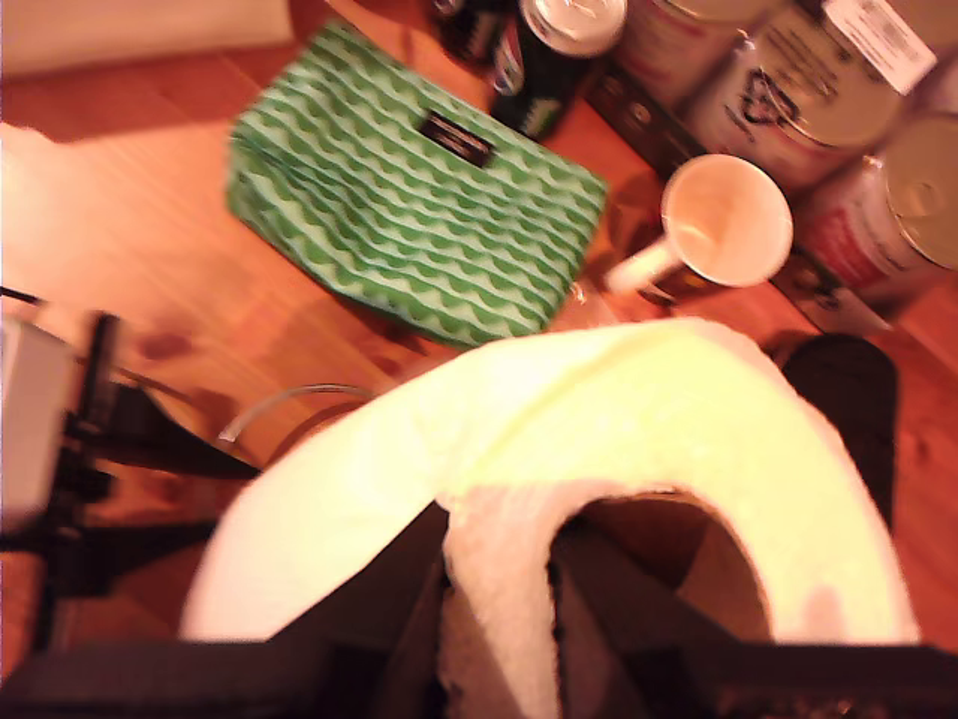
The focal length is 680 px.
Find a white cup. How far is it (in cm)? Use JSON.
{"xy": [726, 217], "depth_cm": 43.9}
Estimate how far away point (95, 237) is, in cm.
41.4
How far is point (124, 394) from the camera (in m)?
0.323
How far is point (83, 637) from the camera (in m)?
0.372
